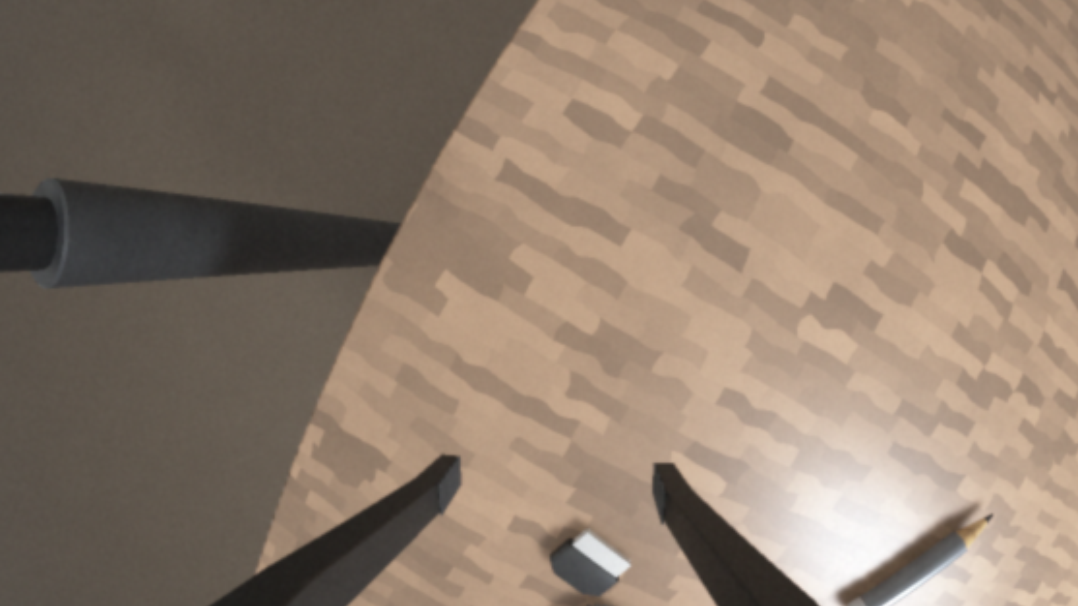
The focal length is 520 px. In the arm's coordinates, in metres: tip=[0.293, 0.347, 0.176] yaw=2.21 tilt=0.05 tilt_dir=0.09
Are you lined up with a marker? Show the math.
Marker: at (914, 574)
Where the gripper would land: (575, 391)
Gap right in the image ≈ 0.213 m
Gap up in the image ≈ -0.124 m
Image right, in the arm's axes = (cos(yaw), sin(yaw)) = (cos(2.21), sin(2.21)) = (-0.597, 0.803)
Image up, in the arm's axes = (-sin(yaw), cos(yaw)) = (-0.803, -0.597)
Move = gap right · image right + gap up · image up = 0.213 · (-0.597, 0.803) + (-0.124) · (-0.803, -0.597) = (-0.028, 0.245) m
Target = tip + move = (0.293, 0.347) + (-0.028, 0.245) = (0.265, 0.592) m
Distance to move = √((-0.028)² + 0.245²) = 0.247 m
Lined up (within 0.02 m)? 0.247 ≥ 0.02, so no
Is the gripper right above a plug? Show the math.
Plug: at (589, 564)
Where the gripper would land: (575, 391)
Gap right in the image ≈ 0.009 m
Gap up in the image ≈ -0.098 m
Image right, in the arm's axes = (cos(yaw), sin(yaw)) = (cos(2.21), sin(2.21)) = (-0.597, 0.803)
Image up, in the arm's axes = (-sin(yaw), cos(yaw)) = (-0.803, -0.597)
Move = gap right · image right + gap up · image up = 0.009 · (-0.597, 0.803) + (-0.098) · (-0.803, -0.597) = (0.073, 0.066) m
Target = tip + move = (0.293, 0.347) + (0.073, 0.066) = (0.366, 0.413) m
Distance to move = √(0.073² + 0.066²) = 0.098 m
Lined up (within 0.02 m)? 0.098 ≥ 0.02, so no
